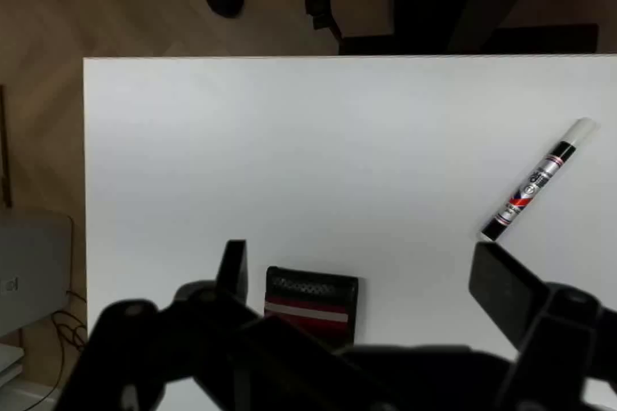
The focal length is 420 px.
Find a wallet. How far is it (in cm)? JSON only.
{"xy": [309, 299], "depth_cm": 47.6}
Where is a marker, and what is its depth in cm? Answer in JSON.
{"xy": [529, 188], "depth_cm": 41.4}
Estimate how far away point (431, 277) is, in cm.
46.6
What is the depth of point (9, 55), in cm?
153.6
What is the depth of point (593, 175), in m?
0.41
